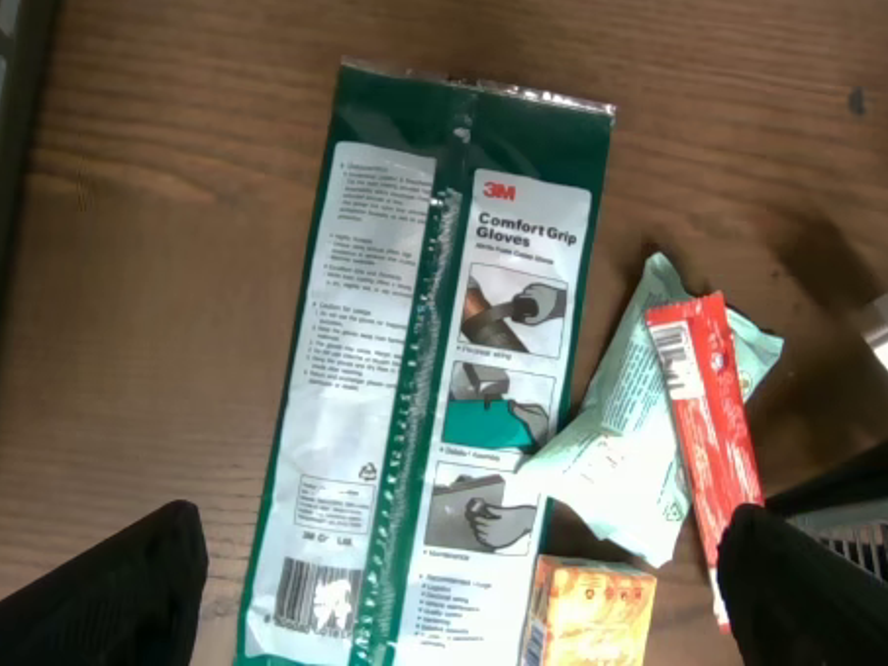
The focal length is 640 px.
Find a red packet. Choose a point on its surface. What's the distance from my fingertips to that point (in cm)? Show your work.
Where the fingertips would meet: at (451, 539), depth ≈ 9.5 cm
Red packet: at (708, 422), depth ≈ 28.3 cm
Ahead = object depth - fingertip depth = 28.3 - 9.5 = 18.8 cm
Right of the fingertips ≈ 11.3 cm
Down from the fingertips ≈ 1.4 cm
Distance = sqrt(ahead^2 + right^2 + down^2) = sqrt(18.8^2 + 11.3^2 + 1.4^2) = 22.0 cm
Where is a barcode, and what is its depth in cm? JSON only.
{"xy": [316, 592], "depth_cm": 27.9}
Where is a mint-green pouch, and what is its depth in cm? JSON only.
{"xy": [630, 461], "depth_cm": 28.2}
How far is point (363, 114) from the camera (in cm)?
30.7
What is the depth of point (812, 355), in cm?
32.8
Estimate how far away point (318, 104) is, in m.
0.312
